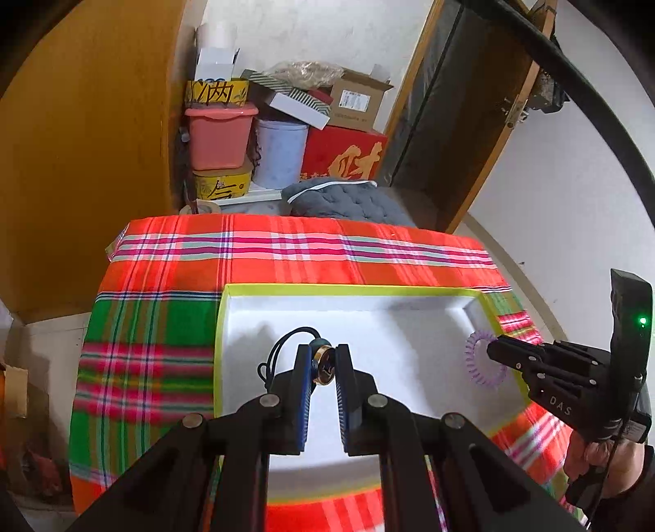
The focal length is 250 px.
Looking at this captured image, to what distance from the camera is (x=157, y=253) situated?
22.1 centimetres

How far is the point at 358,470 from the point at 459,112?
2.15m

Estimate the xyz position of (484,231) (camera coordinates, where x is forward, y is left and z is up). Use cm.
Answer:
(164.7, -123.7, 42.0)

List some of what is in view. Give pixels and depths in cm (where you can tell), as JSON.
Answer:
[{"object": "black cord", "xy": [278, 348]}, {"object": "grey cushion", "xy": [344, 201], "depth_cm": 79.4}, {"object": "hair tie", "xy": [479, 362]}, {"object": "wooden wardrobe", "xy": [82, 143]}, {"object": "door", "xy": [463, 123], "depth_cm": 140.1}, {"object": "round gold pendant", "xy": [324, 363], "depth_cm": 11.5}]

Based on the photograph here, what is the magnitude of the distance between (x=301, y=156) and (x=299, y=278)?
759mm

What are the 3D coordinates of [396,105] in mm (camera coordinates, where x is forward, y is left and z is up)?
(992, -356, 905)

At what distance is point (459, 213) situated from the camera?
108.0 cm

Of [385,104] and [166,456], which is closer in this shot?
[166,456]

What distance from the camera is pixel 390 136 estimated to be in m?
1.14

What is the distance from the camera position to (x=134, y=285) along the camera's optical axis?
0.621 feet

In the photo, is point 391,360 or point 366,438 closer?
point 366,438

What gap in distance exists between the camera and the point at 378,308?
0.24 metres

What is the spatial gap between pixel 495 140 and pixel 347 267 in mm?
1079

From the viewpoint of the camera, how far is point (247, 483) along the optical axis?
1.60 inches

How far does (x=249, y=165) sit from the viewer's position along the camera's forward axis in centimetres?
76.6

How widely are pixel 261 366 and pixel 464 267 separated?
328 millimetres

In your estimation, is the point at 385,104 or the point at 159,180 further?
the point at 385,104

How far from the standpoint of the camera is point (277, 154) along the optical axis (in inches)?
30.62
